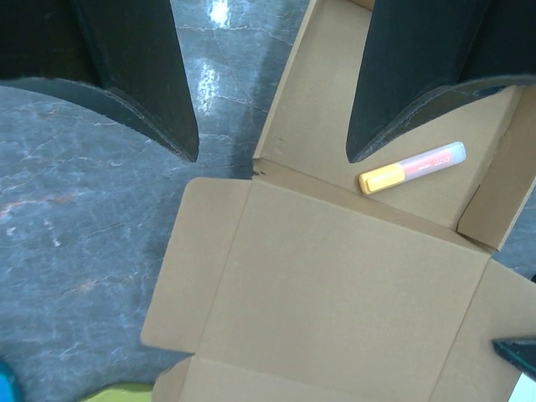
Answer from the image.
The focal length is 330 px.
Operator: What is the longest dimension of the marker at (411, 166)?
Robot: around 4.7 inches
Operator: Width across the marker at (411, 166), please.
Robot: around 0.9 inches
